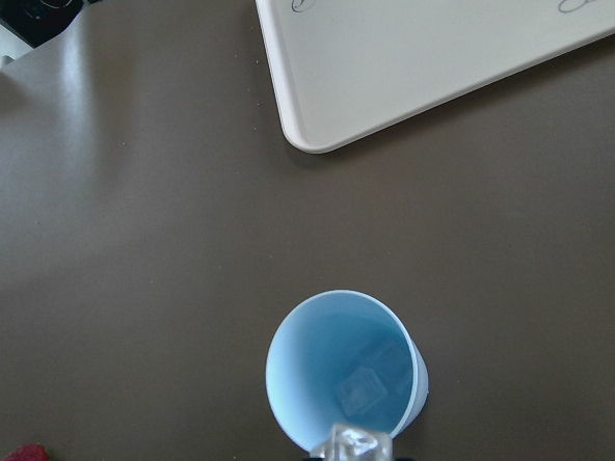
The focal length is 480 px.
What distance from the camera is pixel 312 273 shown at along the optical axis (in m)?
0.346

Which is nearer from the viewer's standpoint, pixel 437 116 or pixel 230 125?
pixel 437 116

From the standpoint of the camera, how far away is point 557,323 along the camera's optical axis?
272 mm

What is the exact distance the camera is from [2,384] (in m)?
0.436

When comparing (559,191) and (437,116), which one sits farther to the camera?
(437,116)

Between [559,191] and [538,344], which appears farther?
[559,191]

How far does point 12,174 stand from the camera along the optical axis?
21.15 inches

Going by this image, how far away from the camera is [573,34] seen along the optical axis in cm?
32.2

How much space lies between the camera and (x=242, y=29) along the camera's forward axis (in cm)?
46.2

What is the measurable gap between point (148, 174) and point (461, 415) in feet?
1.094

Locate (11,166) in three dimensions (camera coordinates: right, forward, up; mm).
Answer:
(-331, 543, 72)

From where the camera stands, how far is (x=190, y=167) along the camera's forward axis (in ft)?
1.410

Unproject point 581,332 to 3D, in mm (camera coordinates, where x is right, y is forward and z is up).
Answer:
(152, 265, -57)

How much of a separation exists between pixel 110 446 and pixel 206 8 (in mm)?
415

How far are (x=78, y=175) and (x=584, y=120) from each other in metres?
0.449

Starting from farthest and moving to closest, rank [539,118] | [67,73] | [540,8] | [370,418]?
[67,73] → [540,8] → [539,118] → [370,418]

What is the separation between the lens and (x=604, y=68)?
1.008 ft

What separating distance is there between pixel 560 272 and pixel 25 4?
2.674 ft

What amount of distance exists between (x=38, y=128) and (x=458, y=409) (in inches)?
20.57

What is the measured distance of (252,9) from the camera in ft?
1.526

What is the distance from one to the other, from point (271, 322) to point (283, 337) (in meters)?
0.099

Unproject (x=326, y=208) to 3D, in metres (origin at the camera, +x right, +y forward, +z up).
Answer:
(0.014, 0.359, 0.017)

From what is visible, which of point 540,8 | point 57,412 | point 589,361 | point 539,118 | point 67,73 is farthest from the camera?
point 67,73
